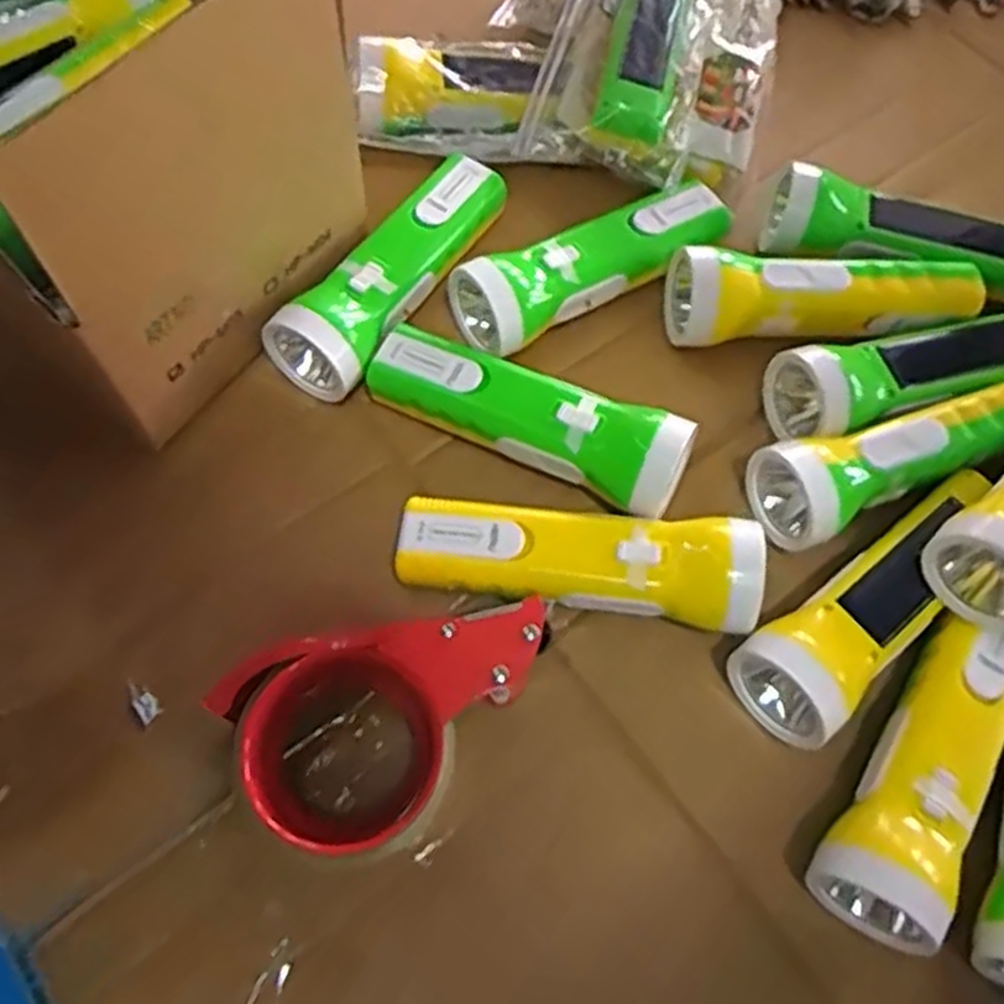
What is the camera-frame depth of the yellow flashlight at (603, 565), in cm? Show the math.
Edge pixels: (396, 539), (765, 579)
Real size parallel to the image plane ≈ 17.8 cm
Size in the image = √((765 − 396)² + (579 − 539)²) = 371 px
Focal length ≈ 880 px
Distance = focal length × real size / size in the image = 880 × 17.8 / 371 = 42.2 cm
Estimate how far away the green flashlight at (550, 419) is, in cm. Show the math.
Edge pixels: (367, 368), (683, 474)
Real size parallel to the image plane ≈ 17.1 cm
Size in the image = √((683 − 367)² + (474 − 368)²) = 333 px
Distance = focal length × real size / size in the image = 880 × 17.1 / 333 = 45.2 cm
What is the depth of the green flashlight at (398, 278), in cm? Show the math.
Edge pixels: (285, 377), (494, 170)
Real size parallel to the image plane ≈ 16.4 cm
Size in the image = √((494 − 285)² + (377 − 170)²) = 294 px
Distance = focal length × real size / size in the image = 880 × 16.4 / 294 = 49.1 cm
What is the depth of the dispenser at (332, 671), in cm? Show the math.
Edge pixels: (202, 704), (545, 644)
Real size parallel to the image plane ≈ 14.9 cm
Size in the image = √((545 − 202)² + (704 − 644)²) = 348 px
Distance = focal length × real size / size in the image = 880 × 14.9 / 348 = 37.7 cm
